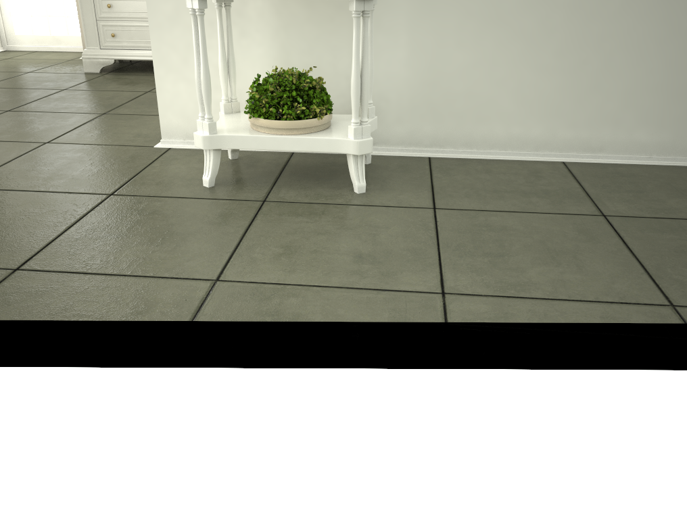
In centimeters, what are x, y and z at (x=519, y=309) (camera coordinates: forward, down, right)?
(153, 13, 45)

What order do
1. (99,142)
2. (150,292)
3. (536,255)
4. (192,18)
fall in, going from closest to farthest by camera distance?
(150,292) < (536,255) < (192,18) < (99,142)

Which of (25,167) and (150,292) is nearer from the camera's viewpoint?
(150,292)

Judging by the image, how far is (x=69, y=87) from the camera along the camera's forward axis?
13.1ft

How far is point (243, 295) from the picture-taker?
159 cm

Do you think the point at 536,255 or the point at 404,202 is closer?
the point at 536,255

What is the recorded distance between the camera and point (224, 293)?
5.23ft

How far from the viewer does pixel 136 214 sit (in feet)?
6.76

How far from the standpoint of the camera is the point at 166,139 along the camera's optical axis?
2769mm

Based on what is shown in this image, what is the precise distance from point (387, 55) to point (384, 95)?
0.18m

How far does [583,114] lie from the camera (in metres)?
2.52

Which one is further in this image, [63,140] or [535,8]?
[63,140]

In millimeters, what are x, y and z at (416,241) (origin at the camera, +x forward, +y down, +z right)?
(1880, -50, 228)

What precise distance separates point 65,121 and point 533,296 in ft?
8.82

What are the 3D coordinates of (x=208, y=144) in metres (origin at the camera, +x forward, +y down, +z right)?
(2.21, -0.42, -0.51)

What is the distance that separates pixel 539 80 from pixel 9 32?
517cm

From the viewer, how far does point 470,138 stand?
2.62m

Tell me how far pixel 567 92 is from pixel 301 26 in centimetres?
117

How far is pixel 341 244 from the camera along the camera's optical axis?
185 centimetres

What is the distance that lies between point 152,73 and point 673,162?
363 cm

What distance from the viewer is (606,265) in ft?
5.72

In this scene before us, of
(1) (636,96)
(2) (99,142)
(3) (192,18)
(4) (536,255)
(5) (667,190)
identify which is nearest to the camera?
(4) (536,255)

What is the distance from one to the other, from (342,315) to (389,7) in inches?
58.8
